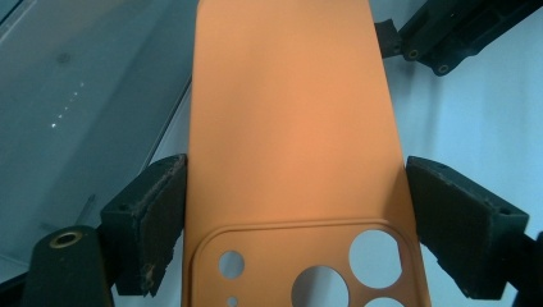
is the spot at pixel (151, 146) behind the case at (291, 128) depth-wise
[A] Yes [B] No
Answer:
[A]
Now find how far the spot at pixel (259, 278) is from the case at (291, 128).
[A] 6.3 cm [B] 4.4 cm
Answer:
[B]
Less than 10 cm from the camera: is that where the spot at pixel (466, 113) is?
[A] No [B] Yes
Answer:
[A]
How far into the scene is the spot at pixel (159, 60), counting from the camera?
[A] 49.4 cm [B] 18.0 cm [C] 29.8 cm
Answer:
[B]
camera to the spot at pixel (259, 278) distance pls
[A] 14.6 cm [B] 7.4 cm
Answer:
[B]
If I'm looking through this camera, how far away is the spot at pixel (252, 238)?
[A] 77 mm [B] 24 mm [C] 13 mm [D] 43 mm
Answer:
[A]
